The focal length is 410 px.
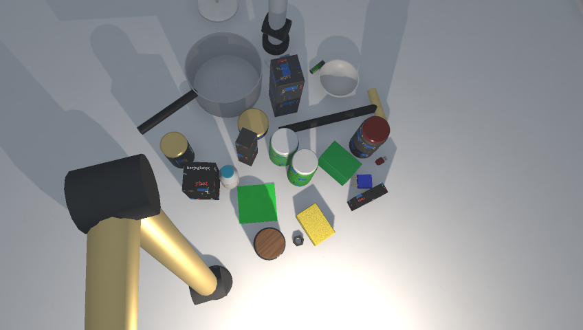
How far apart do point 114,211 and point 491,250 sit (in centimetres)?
103.6

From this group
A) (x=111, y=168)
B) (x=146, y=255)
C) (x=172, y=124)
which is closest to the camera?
(x=111, y=168)

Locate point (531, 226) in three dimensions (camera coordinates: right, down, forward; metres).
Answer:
(0.666, 0.171, 1.134)

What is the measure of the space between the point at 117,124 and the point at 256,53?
42.4 cm

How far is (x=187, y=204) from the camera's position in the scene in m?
1.077

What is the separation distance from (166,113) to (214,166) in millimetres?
177

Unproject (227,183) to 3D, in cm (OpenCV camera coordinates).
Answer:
(-16.1, 4.7, 102.3)

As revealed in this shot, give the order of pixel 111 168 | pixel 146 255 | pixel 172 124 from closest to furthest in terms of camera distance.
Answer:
pixel 111 168, pixel 146 255, pixel 172 124

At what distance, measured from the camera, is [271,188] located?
1102mm

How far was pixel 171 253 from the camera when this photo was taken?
538mm

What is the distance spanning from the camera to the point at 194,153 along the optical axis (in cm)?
110.0

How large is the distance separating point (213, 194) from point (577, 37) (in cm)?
122.9

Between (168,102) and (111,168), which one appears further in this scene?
(168,102)

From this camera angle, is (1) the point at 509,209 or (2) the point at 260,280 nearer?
(2) the point at 260,280

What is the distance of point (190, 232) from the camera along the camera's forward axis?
1061mm

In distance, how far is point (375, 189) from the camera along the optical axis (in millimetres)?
1045

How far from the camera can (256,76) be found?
1.173 metres

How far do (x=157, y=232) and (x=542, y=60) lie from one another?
128.6 centimetres

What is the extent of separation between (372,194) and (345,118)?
23.7 centimetres

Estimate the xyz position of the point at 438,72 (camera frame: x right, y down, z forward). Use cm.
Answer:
(44.0, -27.7, 122.5)

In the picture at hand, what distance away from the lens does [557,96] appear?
1236 mm

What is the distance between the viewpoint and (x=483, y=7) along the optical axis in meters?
1.291
